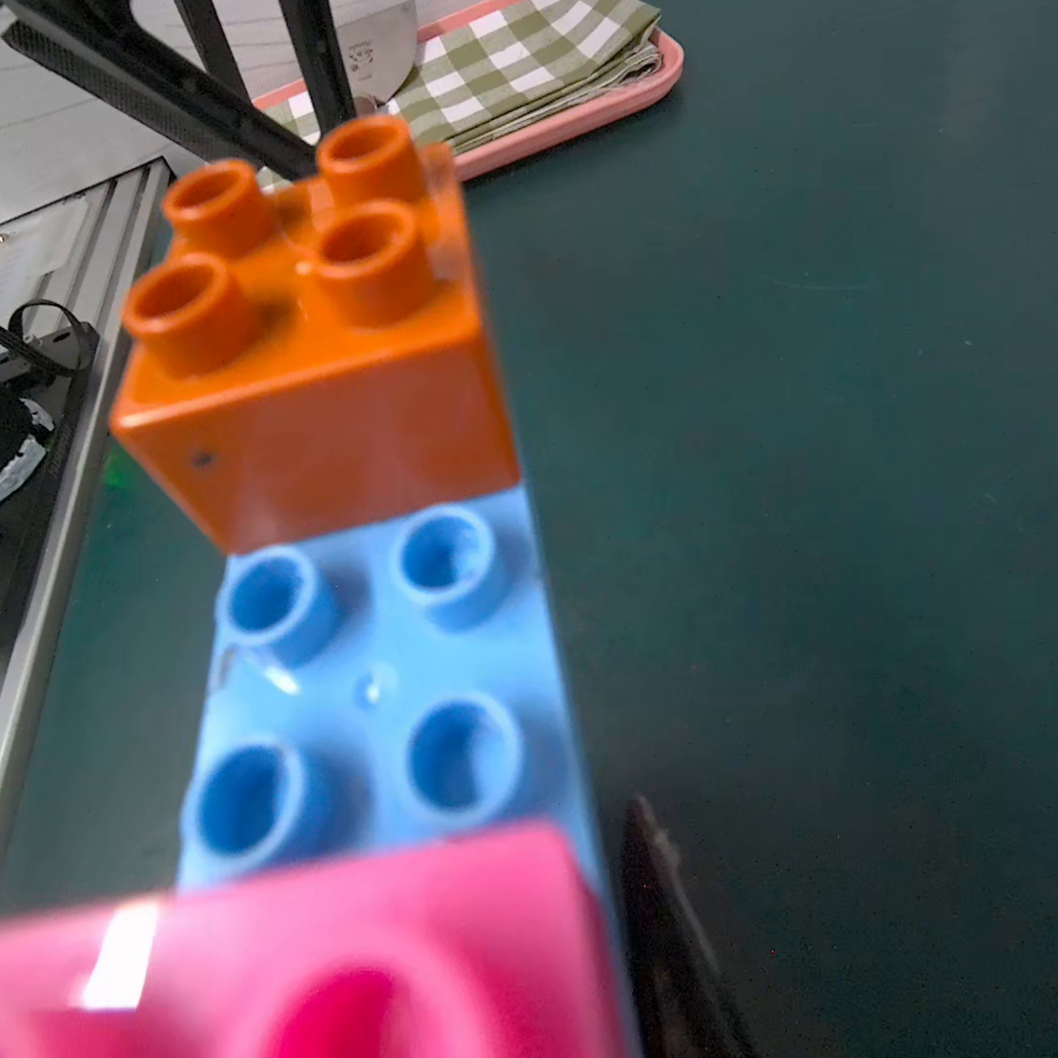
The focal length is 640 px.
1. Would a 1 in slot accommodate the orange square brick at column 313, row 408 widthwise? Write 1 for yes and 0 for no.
0
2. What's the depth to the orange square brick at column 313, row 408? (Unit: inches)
3 in
